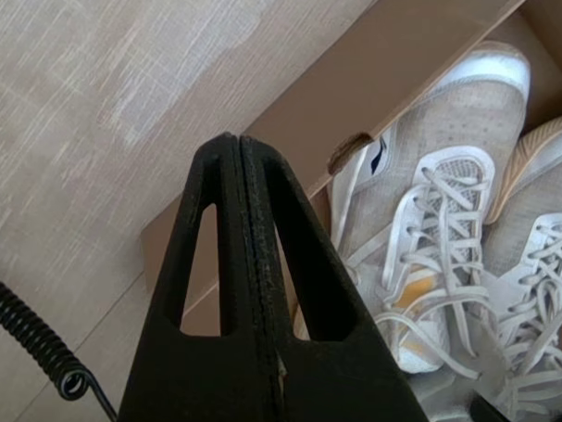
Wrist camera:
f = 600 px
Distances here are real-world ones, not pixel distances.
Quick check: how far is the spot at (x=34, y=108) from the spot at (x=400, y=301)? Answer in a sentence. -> They're about 10.9 in apart.
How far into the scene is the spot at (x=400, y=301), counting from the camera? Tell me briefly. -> 16.6 in.
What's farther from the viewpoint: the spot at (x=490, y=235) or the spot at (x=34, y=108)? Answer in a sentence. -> The more distant is the spot at (x=490, y=235).
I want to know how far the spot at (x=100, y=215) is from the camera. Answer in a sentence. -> It's 16.6 in away.
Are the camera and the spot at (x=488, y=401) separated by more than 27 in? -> no
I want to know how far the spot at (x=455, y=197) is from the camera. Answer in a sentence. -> I'd estimate 16.5 in.
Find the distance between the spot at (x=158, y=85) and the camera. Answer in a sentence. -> It's 15.7 in away.
